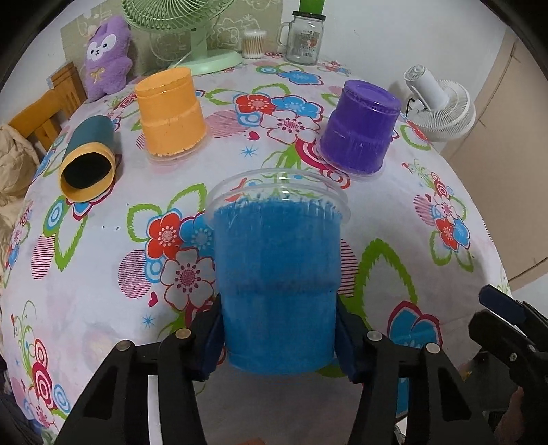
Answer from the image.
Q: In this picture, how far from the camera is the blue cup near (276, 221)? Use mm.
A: 80 mm
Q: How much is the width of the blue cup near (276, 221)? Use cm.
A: 5.6 cm
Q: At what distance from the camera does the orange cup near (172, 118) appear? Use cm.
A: 14.2 cm
